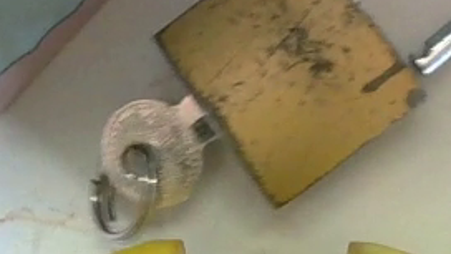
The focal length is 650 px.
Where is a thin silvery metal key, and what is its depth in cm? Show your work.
Position in the image: (155, 150)
Endpoints: (100, 146), (195, 185)
Size in pixels = √((195 − 100)² + (185 − 146)²) = 103 px
Real size ≈ 1.5 cm
Depth = focal length × real size ÷ size in pixels = 650 × 1.5 ÷ 103 = 9.5 cm
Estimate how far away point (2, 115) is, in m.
0.105
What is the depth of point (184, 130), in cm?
9.4
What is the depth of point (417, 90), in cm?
8.7
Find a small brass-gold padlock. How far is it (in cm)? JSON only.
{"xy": [294, 67], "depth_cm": 8.7}
